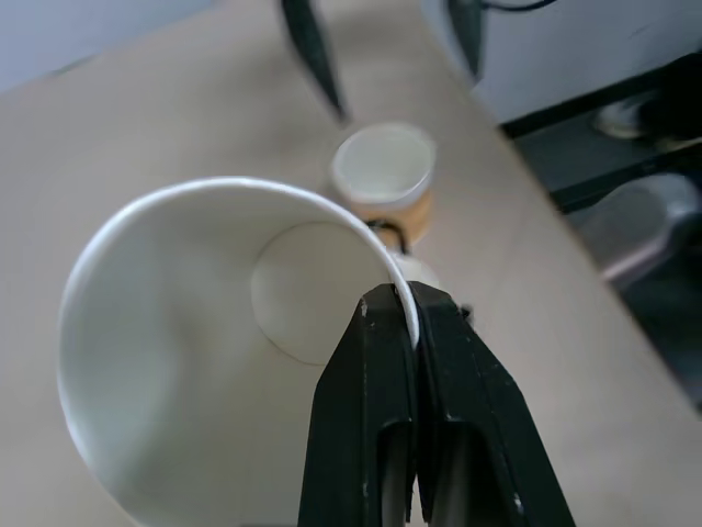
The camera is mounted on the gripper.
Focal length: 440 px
- Please identify which of point (157, 359) and point (421, 385) is nearest the camera.
- Point (421, 385).
- More than 20 cm between the camera and point (586, 304)? Write 1 for yes and 0 for no.
- 1
- Need depth of point (433, 247) from the camera. (Unit: centimetres)
- 36.3 cm.
